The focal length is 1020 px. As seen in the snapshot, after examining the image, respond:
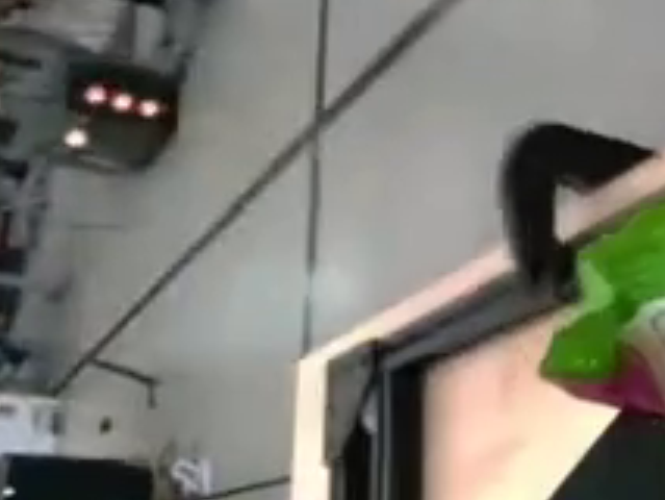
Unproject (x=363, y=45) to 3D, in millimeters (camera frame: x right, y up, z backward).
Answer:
(106, 607, -3094)

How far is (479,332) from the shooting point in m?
0.494

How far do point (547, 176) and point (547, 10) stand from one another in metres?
1.847

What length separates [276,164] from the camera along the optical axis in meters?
3.594

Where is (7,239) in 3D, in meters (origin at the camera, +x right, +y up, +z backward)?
(-1.543, 0.048, -5.529)

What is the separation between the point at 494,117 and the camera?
7.545ft

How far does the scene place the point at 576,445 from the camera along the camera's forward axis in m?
0.416

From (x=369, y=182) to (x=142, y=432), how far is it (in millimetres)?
1973

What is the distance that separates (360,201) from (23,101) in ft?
8.170

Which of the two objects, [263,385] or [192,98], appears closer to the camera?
[263,385]

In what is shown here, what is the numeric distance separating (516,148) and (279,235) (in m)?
3.060

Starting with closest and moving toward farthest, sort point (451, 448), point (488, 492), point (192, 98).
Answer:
1. point (488, 492)
2. point (451, 448)
3. point (192, 98)

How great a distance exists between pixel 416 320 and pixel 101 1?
467.2 centimetres

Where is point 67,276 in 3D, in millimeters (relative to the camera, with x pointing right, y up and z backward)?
(-1341, -146, -5824)

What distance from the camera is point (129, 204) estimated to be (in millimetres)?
5336

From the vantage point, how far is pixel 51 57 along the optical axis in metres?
4.841

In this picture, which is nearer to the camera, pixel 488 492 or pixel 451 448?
pixel 488 492

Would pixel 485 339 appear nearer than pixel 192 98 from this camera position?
Yes

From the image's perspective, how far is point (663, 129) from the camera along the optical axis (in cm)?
171.8

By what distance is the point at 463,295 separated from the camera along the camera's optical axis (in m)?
0.496

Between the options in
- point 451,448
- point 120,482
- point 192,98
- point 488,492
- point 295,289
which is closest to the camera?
point 488,492

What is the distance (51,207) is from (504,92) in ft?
12.925

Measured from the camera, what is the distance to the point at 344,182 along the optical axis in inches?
119.32
